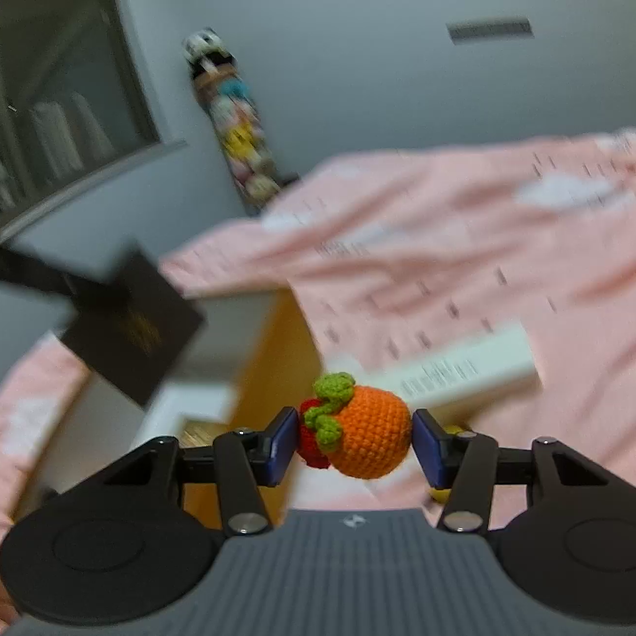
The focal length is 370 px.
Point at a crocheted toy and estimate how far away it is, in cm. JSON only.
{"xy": [358, 429], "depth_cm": 12.8}
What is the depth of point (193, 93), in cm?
169.0
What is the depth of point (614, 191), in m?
0.509
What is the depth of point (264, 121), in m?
1.914
